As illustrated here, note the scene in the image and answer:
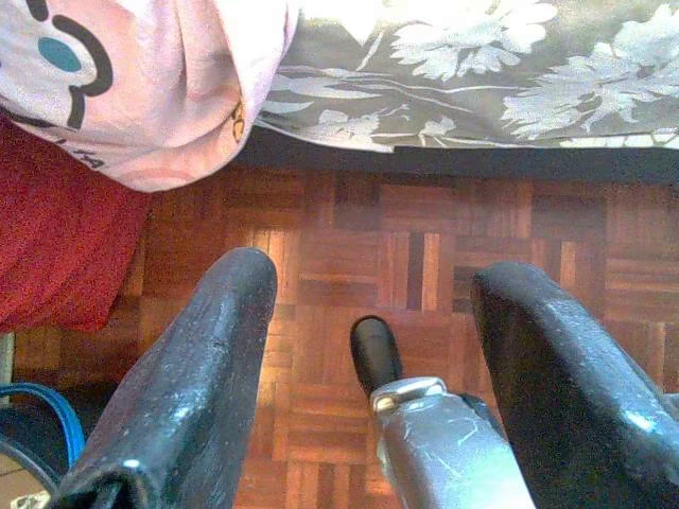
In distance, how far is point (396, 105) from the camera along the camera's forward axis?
1.366ft

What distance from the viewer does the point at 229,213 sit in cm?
70.8

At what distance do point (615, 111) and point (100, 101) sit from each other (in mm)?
472

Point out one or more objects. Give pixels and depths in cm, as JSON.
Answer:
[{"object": "parquet floor", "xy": [424, 243], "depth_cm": 70.5}]

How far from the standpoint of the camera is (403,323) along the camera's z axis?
702 millimetres

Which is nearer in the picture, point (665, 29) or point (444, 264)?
point (665, 29)

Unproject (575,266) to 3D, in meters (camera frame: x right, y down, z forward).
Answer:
(0.390, 0.022, 0.704)

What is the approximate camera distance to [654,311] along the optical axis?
702 millimetres

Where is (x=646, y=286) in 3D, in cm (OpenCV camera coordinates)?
(51.0, 5.6, 70.3)

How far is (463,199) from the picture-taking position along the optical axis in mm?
706

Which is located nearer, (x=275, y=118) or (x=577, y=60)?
(x=577, y=60)

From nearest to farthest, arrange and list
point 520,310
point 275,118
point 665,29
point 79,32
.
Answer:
1. point 520,310
2. point 79,32
3. point 665,29
4. point 275,118

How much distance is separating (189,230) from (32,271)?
10.14 inches

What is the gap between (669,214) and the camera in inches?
27.81

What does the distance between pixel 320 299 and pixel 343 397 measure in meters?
0.17

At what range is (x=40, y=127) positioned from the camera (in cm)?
36.4

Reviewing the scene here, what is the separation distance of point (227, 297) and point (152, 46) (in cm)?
26.9

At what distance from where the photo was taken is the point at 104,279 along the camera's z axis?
2.117ft
